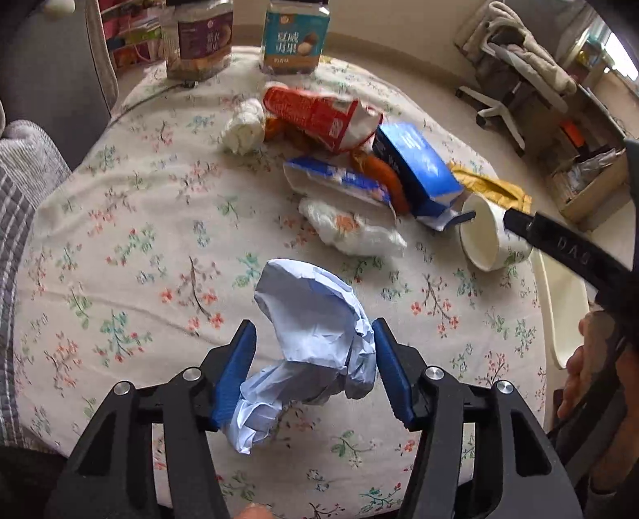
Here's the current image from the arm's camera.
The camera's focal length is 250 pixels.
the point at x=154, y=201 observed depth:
19.5 cm
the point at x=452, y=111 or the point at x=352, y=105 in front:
The point at x=352, y=105
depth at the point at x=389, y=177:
23.3 cm
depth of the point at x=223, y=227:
19.7 cm
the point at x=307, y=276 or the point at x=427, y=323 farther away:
The point at x=427, y=323
